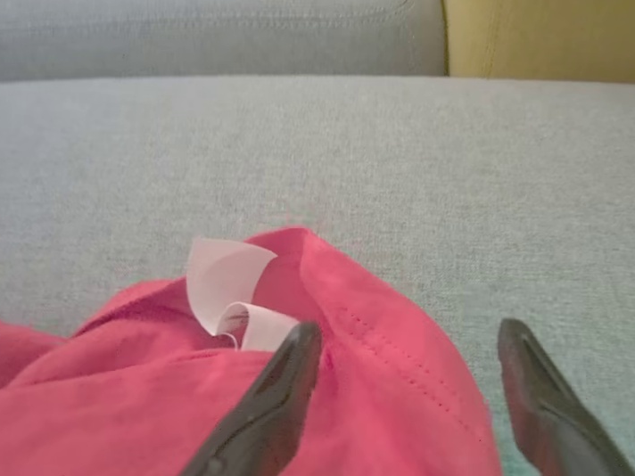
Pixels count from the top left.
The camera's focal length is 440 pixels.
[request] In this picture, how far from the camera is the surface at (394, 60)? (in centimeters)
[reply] It's roughly 44.3 cm from the lens.
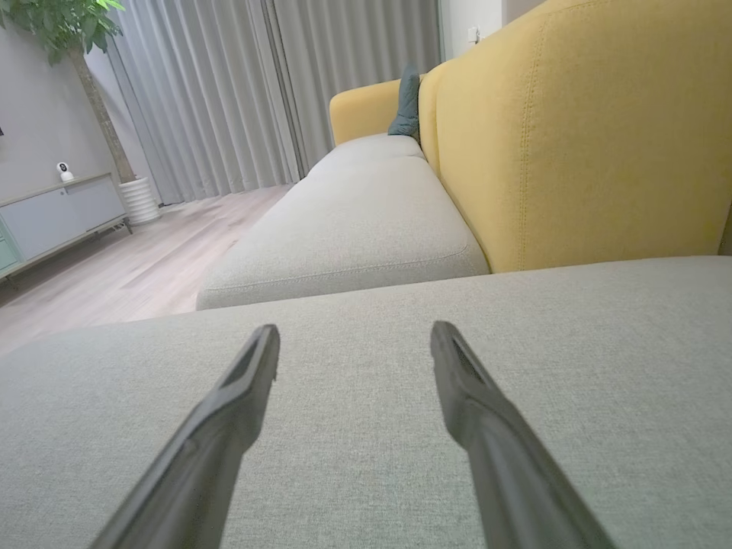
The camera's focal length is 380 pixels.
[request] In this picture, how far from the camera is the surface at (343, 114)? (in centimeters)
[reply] It's roughly 275.8 cm from the lens.
